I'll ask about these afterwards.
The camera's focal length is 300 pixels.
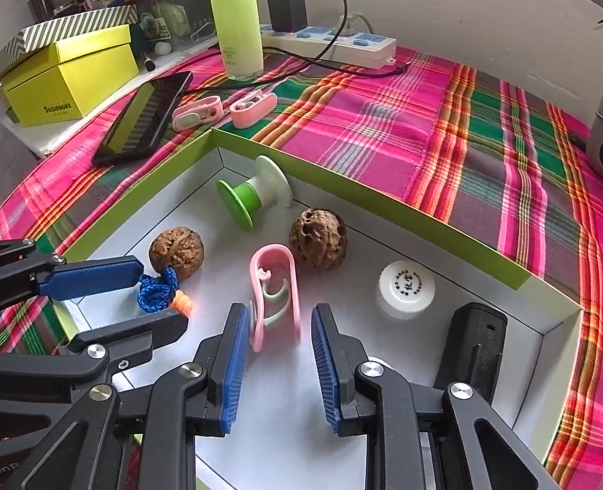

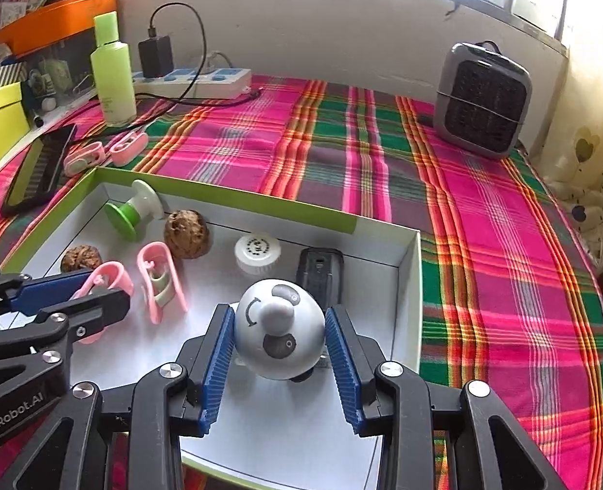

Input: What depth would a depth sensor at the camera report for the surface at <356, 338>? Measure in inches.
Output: 3.8 in.
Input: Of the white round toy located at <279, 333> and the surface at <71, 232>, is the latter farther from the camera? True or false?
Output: True.
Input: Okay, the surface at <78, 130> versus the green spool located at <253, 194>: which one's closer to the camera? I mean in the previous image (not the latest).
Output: The green spool located at <253, 194>.
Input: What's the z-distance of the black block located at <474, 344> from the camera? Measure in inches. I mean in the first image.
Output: 4.1 in.
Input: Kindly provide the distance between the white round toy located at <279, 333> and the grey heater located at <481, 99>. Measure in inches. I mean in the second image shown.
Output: 13.5 in.
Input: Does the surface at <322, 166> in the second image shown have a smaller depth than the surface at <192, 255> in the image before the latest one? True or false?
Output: False.
